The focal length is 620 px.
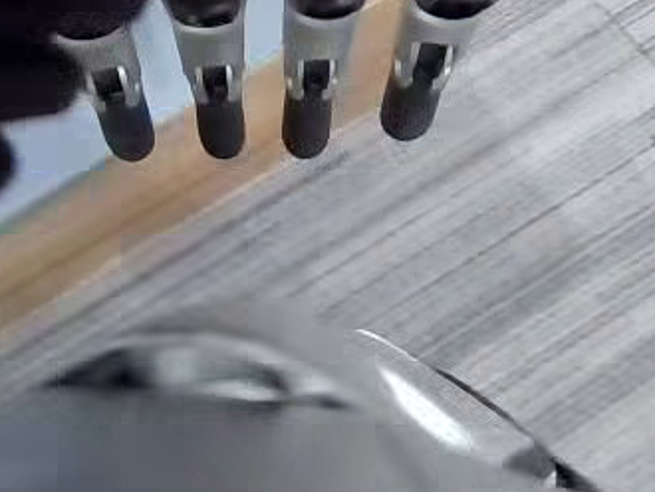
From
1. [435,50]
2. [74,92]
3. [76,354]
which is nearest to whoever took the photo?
[74,92]

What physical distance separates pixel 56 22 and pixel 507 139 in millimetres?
575

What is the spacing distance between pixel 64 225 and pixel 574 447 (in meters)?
0.448

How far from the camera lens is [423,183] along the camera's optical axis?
1.970 ft

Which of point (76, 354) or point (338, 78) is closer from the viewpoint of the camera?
point (338, 78)

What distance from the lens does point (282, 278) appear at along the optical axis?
22.58 inches

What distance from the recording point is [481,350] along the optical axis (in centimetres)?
57.0

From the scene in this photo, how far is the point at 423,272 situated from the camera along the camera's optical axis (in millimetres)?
582

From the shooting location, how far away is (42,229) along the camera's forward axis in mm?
453

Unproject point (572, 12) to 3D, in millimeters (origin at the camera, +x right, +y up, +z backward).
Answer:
(234, 228, -663)

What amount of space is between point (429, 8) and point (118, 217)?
1.436 ft

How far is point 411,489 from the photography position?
146mm

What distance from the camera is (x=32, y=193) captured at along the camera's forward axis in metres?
0.402

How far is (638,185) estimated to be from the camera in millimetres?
620

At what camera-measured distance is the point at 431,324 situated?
57.2cm

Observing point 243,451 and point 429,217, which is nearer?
point 243,451

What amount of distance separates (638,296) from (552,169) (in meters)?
0.129

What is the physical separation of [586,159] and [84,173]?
17.59 inches

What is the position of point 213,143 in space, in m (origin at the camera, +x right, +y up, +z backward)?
(-0.035, 0.032, -0.193)

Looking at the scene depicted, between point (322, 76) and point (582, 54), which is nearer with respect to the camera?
point (322, 76)

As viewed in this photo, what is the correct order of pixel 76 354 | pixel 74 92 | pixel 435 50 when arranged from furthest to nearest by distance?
pixel 76 354 → pixel 435 50 → pixel 74 92

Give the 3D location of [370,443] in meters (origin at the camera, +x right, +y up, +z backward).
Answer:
(0.009, -0.046, -0.153)

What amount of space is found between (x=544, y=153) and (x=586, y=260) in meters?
0.102
